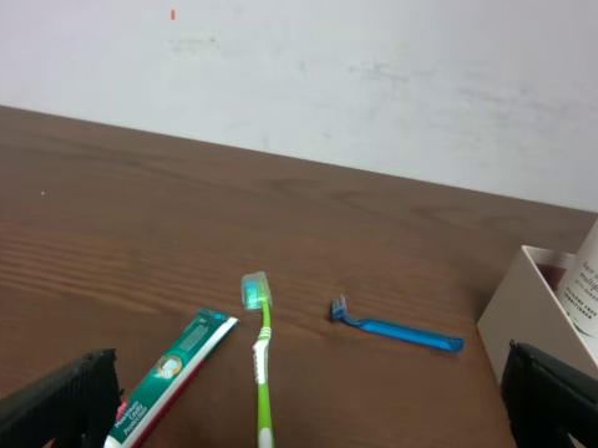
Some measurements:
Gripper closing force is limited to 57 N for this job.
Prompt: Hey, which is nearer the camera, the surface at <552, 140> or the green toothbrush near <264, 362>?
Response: the green toothbrush near <264, 362>

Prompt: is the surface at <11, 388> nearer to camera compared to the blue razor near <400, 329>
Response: yes

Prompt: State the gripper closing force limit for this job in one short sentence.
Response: The gripper closing force limit is 57 N.

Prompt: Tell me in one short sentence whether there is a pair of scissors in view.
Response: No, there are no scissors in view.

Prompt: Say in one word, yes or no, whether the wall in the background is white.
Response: Yes

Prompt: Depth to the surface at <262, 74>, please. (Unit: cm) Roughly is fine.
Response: 55 centimeters

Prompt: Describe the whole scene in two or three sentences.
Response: A brown wooden surface holds a green, white and red tube, a green and white toothbrush with a clear cover over its head, and a blue razor. At the right edge is a pale box with a white printed container in it, and a white wall is in the background. Dark gripper fingers show at the lower left and lower right.

